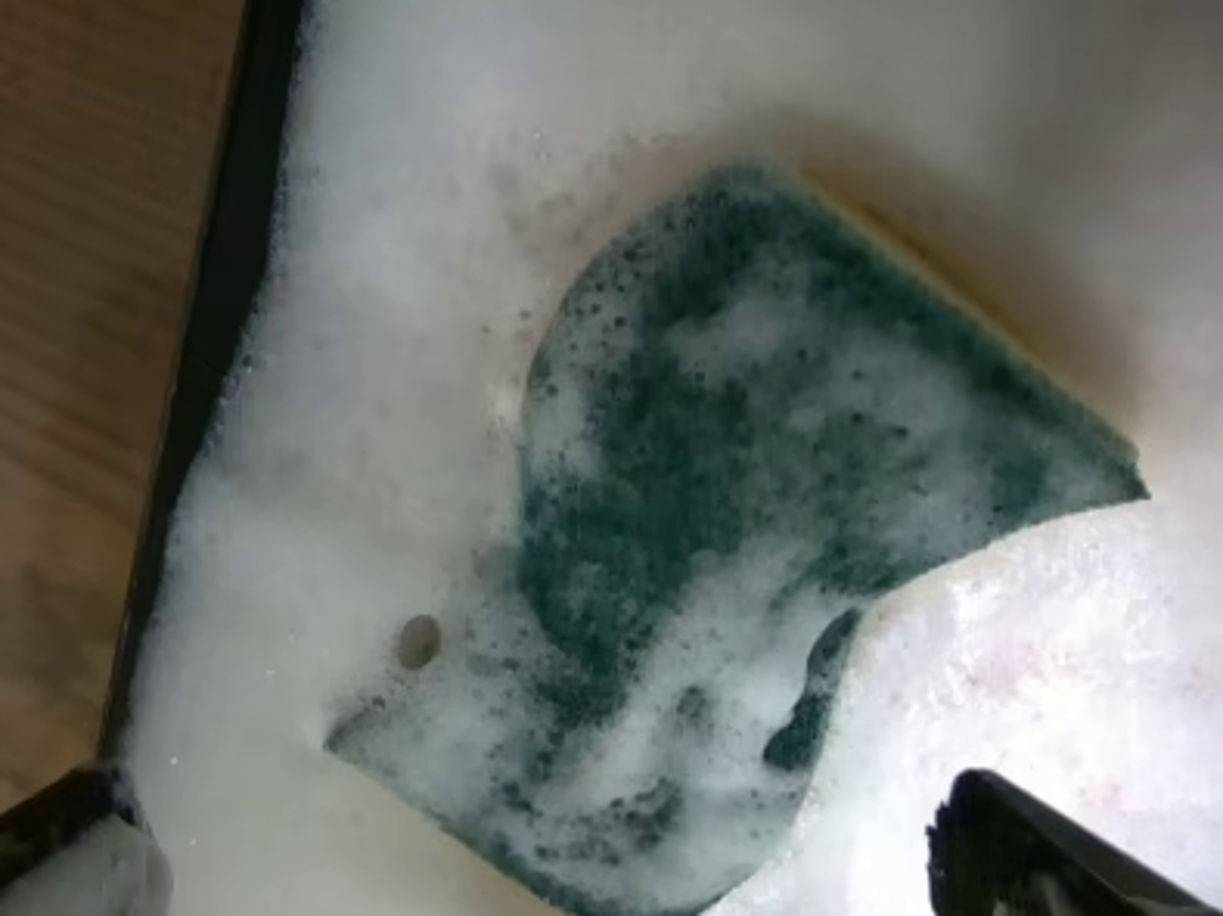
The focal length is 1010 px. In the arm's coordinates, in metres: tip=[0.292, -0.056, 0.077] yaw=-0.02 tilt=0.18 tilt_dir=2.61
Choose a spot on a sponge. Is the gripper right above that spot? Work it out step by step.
Sponge: pixel (796, 436)
Where the gripper would land: (605, 501)
Gap right in the picture: about 0.030 m
Gap up in the picture: about 0.015 m
Picture right, in the arm's axes = (cos(yaw), sin(yaw)) = (cos(-0.02), sin(-0.02)) = (1.000, -0.020)
Picture up, in the arm's axes = (-sin(yaw), cos(yaw)) = (0.020, 1.000)
Move = gap right * picture right + gap up * picture up = 0.030 * (1.000, -0.020) + 0.015 * (0.020, 1.000) = (0.030, 0.014) m
Goal = tip + move = (0.292, -0.056) + (0.030, 0.014) = (0.322, -0.042) m
Distance to move = sqrt(0.030^2 + 0.014^2) = 0.033 m
Lined up (within 0.02 m)? 0.033 >= 0.02, so no
